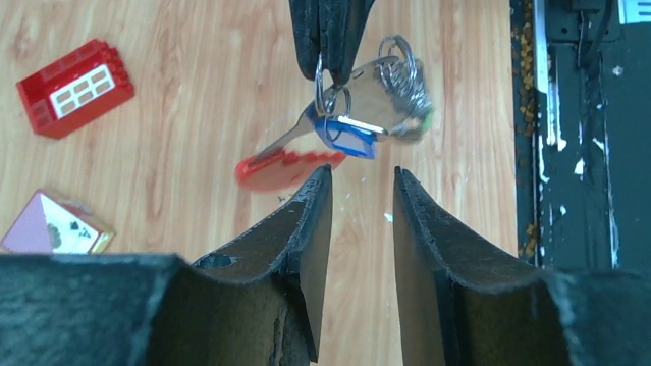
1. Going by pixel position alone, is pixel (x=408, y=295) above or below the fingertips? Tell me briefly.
In the photo, pixel (x=408, y=295) is below the fingertips.
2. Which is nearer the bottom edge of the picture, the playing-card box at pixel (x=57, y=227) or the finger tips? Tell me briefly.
The playing-card box at pixel (x=57, y=227) is closer to the bottom edge than the finger tips.
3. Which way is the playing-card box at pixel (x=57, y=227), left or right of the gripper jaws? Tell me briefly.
Easy: left.
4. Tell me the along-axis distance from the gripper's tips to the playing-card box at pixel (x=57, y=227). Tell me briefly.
Roughly 0.111 m ahead of the tips.
